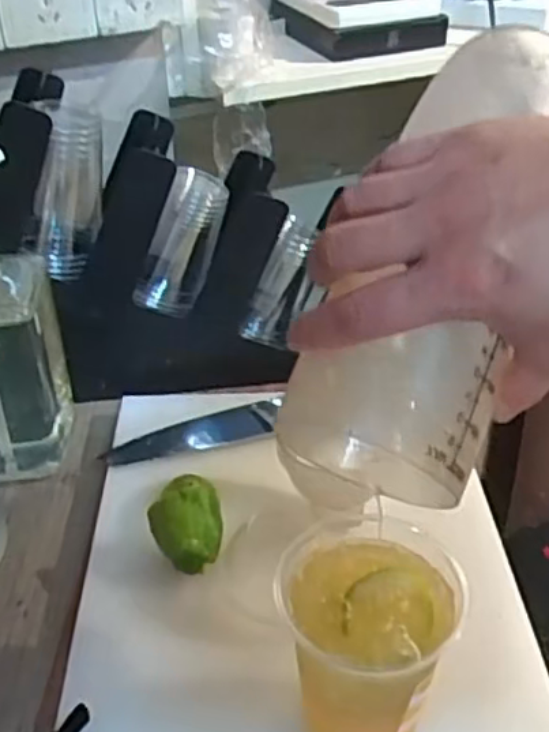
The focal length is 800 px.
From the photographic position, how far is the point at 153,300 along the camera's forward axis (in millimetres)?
717

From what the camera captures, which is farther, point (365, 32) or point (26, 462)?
point (365, 32)

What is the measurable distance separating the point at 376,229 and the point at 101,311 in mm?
452

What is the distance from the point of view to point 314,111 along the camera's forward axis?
1028mm

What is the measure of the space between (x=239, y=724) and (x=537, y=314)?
12.53 inches

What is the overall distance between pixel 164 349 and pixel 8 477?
17.7cm

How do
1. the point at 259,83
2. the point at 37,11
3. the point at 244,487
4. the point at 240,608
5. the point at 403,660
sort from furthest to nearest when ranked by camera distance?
the point at 259,83, the point at 37,11, the point at 244,487, the point at 240,608, the point at 403,660

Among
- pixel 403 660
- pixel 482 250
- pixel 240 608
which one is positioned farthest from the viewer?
pixel 240 608

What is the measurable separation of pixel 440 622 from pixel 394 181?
0.728 ft

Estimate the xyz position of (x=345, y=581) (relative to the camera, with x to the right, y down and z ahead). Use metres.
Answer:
(0.037, 0.114, 0.430)

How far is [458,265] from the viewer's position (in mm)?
292

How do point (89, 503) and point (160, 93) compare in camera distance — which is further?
point (160, 93)

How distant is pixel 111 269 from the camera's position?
0.698 metres

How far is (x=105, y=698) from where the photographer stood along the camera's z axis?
1.591ft

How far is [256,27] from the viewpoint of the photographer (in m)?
0.819

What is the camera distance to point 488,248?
28.8 cm

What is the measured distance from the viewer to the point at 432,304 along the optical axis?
29.9cm

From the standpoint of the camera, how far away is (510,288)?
29.1cm

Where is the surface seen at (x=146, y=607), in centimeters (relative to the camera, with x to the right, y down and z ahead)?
(-8.6, 16.2, 54.4)

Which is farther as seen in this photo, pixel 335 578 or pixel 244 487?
pixel 244 487

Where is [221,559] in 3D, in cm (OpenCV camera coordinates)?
(-3.7, 13.4, 56.1)

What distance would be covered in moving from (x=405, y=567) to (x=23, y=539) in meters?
0.333

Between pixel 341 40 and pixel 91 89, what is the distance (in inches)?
10.66
